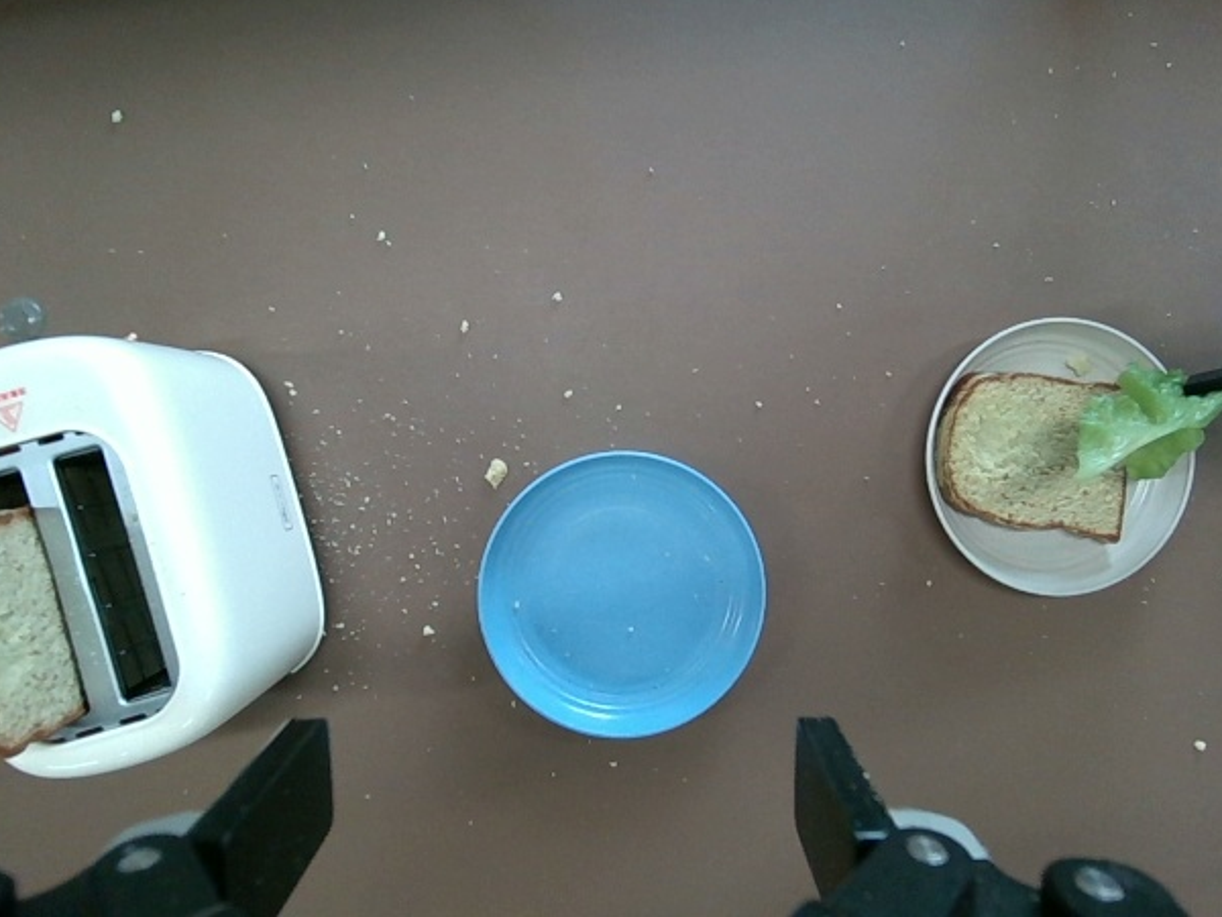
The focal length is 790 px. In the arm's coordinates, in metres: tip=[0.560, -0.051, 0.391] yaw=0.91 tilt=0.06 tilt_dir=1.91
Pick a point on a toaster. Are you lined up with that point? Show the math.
Toaster: at (145, 457)
Where the gripper would land: (583, 507)
Gap right in the image ≈ -0.215 m
Gap up in the image ≈ 0.049 m
Image right, in the arm's axes = (cos(yaw), sin(yaw)) = (cos(0.91), sin(0.91)) = (0.614, 0.790)
Image up, in the arm's axes = (-sin(yaw), cos(yaw)) = (-0.790, 0.614)
Move = gap right * image right + gap up * image up = -0.215 * (0.614, 0.790) + 0.049 * (-0.790, 0.614) = (-0.171, -0.140) m
Target = tip + move = (0.560, -0.051) + (-0.171, -0.140) = (0.389, -0.191) m
Length of the move = sqrt((-0.171)^2 + (-0.140)^2) = 0.221 m
Lined up (within 0.02 m)? 0.221 >= 0.02, so no
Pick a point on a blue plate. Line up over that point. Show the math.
Blue plate: at (620, 581)
Where the gripper would land: (583, 507)
Gap right in the image ≈ 0.025 m
Gap up in the image ≈ -0.054 m
Image right, in the arm's axes = (cos(yaw), sin(yaw)) = (cos(0.91), sin(0.91)) = (0.614, 0.790)
Image up, in the arm's axes = (-sin(yaw), cos(yaw)) = (-0.790, 0.614)
Move = gap right * image right + gap up * image up = 0.025 * (0.614, 0.790) + (-0.054) * (-0.790, 0.614) = (0.058, -0.013) m
Target = tip + move = (0.560, -0.051) + (0.058, -0.013) = (0.618, -0.064) m
Length of the move = sqrt(0.058^2 + (-0.013)^2) = 0.059 m
Lined up before the move (within 0.02 m)? 0.059 >= 0.02, so no
